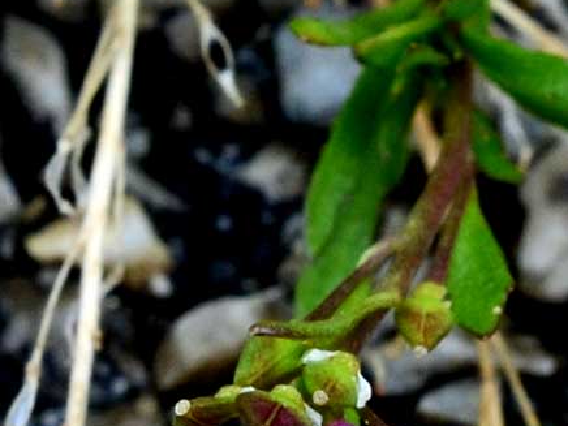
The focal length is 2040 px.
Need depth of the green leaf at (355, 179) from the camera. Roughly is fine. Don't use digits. Eleven centimetres.
